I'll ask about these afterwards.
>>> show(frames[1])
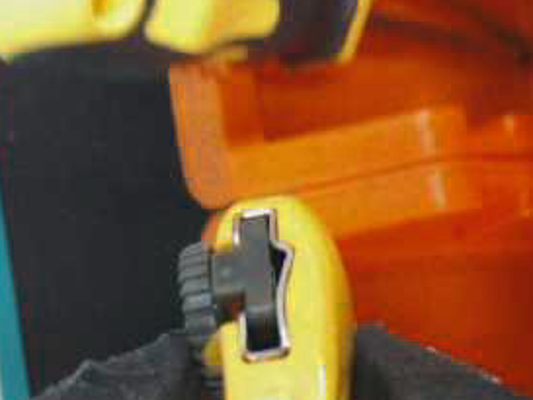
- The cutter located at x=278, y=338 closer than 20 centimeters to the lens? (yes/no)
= yes
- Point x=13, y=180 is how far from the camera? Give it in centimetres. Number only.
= 38.2
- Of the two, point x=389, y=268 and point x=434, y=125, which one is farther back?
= point x=389, y=268
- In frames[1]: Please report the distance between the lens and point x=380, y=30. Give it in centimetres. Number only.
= 29.8
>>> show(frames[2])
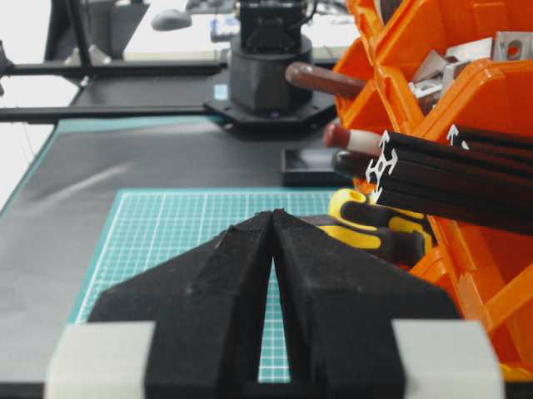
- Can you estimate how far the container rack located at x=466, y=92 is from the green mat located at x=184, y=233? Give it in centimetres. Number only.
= 38.8
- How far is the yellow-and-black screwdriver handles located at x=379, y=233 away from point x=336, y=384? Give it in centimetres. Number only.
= 23.4
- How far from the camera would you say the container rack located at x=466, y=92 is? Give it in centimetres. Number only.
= 21.9
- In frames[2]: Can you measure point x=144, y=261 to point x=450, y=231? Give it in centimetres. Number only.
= 37.9
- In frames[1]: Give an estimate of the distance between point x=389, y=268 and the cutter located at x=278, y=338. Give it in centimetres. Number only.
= 15.1
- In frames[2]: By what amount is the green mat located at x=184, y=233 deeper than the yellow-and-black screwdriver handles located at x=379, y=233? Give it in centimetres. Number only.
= 26.8
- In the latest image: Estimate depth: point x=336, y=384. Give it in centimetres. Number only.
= 6.7
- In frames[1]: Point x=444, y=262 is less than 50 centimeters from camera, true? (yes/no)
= yes
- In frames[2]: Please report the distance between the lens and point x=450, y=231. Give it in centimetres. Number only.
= 20.5
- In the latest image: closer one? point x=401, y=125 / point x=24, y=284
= point x=401, y=125
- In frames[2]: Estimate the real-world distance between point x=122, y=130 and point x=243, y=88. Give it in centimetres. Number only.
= 16.9
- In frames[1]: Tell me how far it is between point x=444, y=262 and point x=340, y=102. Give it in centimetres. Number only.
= 4.6
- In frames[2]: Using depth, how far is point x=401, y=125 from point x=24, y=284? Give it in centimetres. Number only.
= 39.5
